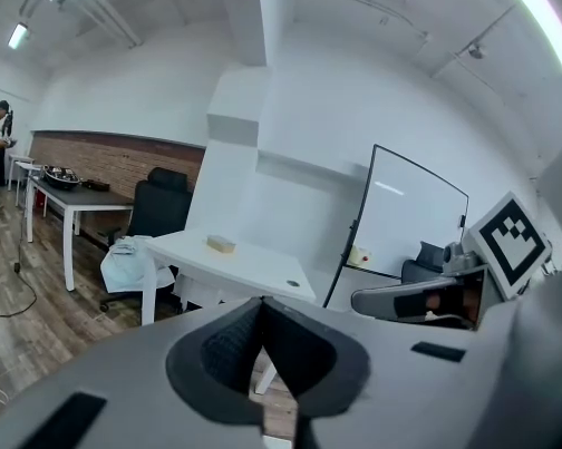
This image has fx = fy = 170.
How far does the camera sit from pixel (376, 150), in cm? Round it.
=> about 109 centimeters
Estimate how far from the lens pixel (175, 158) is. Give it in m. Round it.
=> about 1.36 meters
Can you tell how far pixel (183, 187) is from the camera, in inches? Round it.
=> about 51 inches
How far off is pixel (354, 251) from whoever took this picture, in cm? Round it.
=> about 109 centimeters
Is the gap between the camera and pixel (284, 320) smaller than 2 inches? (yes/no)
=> no
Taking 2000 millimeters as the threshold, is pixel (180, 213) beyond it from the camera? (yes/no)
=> no
